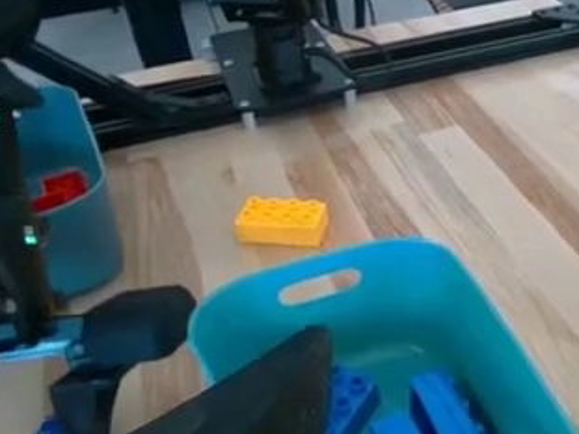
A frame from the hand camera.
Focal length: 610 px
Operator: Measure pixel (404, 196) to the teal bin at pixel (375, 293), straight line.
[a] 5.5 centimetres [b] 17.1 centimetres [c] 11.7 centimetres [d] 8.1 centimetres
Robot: [b]
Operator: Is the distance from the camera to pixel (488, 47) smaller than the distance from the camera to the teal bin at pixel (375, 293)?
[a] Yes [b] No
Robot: [b]
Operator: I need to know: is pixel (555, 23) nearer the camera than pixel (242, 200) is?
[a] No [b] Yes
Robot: [a]
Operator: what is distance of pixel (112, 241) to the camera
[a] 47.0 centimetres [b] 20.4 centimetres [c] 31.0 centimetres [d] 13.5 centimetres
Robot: [a]
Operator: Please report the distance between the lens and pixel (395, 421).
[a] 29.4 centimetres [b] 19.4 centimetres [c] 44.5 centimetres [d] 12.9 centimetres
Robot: [a]
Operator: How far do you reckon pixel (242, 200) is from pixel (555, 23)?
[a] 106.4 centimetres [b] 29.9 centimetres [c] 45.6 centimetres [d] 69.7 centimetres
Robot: [c]
